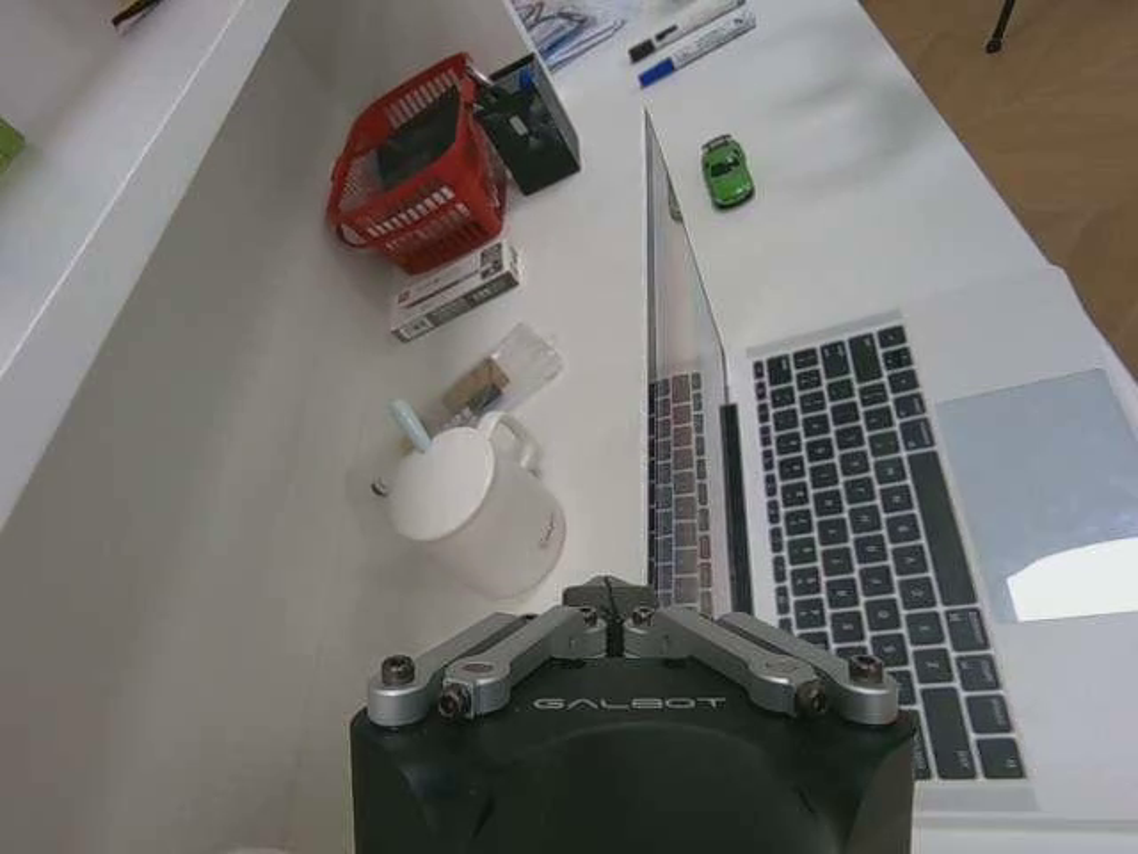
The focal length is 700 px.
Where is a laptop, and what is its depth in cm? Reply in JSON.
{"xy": [854, 532], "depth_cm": 39.1}
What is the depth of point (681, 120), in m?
0.73
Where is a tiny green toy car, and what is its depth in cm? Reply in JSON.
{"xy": [722, 169], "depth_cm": 62.8}
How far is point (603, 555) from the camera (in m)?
0.47
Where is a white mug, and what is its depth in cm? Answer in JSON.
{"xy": [472, 506], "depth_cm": 42.5}
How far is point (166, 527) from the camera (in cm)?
46.4
